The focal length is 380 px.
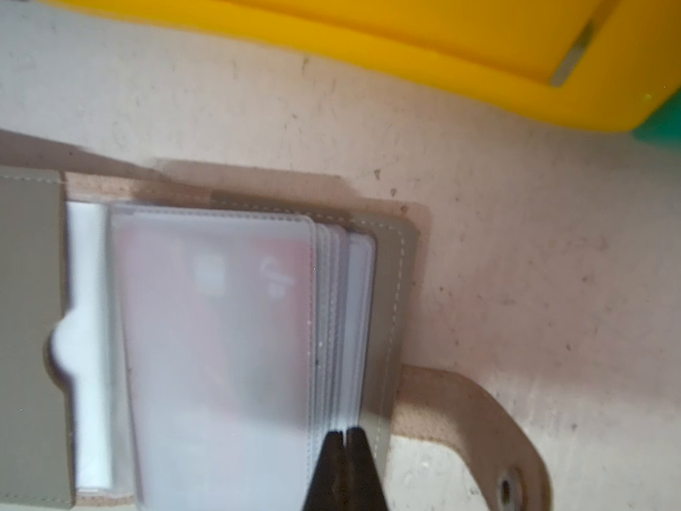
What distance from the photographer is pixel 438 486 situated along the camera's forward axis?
0.121 m

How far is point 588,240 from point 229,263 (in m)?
0.094

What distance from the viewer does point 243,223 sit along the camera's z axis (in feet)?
0.325

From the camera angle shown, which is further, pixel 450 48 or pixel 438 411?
pixel 438 411

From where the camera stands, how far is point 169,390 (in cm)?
11.3

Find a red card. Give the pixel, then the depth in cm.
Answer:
(213, 341), 10.8 cm

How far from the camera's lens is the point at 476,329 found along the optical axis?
4.20 inches

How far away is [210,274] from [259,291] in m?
0.014

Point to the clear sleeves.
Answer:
(337, 295)

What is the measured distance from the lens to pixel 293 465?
0.382 feet

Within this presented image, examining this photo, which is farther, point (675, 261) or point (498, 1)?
point (675, 261)

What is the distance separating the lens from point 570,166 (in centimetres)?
9.2

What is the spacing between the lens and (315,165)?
0.336ft

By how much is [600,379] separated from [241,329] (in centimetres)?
9.9

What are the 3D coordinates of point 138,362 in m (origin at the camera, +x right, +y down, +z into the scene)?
(-0.058, 0.029, 0.112)

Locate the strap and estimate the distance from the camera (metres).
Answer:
[489, 441], 0.095 metres

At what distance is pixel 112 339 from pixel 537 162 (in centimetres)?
12.8

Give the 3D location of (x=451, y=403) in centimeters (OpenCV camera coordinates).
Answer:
(3.1, 3.9, 10.9)

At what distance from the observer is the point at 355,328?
0.105m
